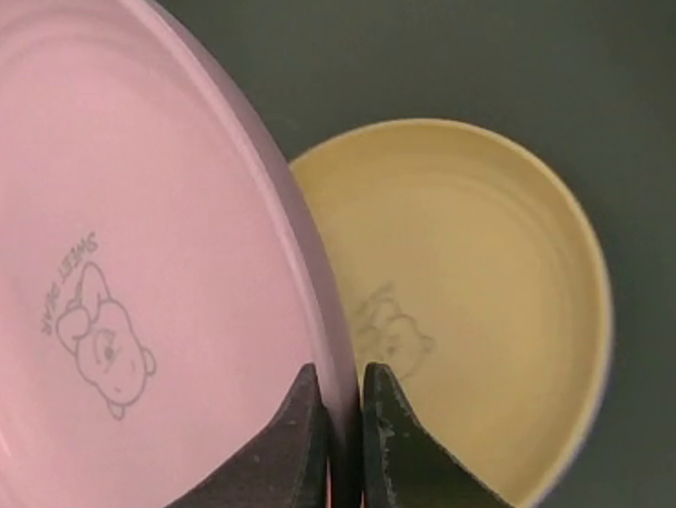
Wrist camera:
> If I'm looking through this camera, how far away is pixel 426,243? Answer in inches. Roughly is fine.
13 inches
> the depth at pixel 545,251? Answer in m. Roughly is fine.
0.30 meters
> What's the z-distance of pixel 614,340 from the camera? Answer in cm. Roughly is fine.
30 centimeters
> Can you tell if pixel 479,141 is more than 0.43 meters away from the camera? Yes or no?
no
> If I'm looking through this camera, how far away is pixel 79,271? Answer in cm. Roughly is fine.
19 centimeters
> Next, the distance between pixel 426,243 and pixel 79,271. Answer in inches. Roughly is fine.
7 inches
